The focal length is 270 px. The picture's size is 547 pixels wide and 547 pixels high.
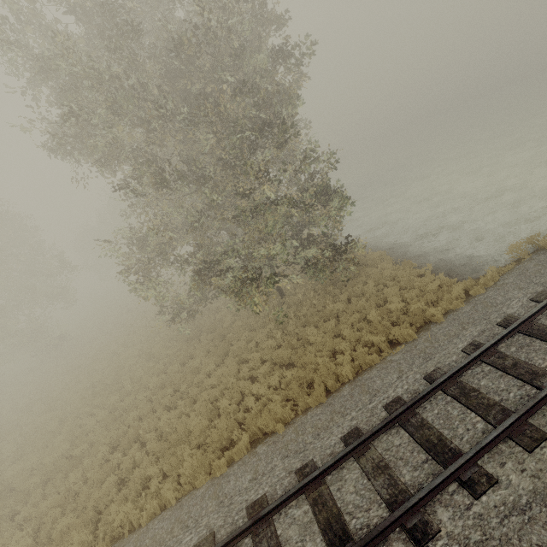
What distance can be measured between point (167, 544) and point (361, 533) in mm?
4920

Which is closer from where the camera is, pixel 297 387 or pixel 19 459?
pixel 297 387

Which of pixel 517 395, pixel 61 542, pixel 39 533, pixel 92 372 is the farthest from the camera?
pixel 92 372

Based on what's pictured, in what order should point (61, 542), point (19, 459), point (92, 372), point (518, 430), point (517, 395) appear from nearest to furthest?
point (518, 430) → point (517, 395) → point (61, 542) → point (19, 459) → point (92, 372)

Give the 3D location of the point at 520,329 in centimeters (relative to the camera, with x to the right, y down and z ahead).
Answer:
(672, 153, 746)

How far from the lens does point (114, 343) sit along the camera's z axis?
902 inches

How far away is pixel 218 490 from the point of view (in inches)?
294

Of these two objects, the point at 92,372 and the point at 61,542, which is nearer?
the point at 61,542

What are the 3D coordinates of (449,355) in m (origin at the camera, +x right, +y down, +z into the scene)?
(5.01, 2.33, 7.80)

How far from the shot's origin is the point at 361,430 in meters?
7.02

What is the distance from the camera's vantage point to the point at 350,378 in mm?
9070

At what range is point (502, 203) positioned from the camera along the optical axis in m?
16.3

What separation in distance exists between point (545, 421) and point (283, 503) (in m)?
5.78

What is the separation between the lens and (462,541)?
15.2 feet

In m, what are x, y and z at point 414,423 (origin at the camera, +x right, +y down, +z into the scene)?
(3.36, 3.59, 6.54)

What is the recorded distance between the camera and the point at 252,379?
11766mm

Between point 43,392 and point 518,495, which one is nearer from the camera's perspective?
point 518,495

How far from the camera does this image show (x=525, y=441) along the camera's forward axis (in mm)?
5348

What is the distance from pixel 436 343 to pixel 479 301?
7.87 feet

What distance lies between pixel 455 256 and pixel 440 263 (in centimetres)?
80

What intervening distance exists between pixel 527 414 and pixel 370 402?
3.31 m
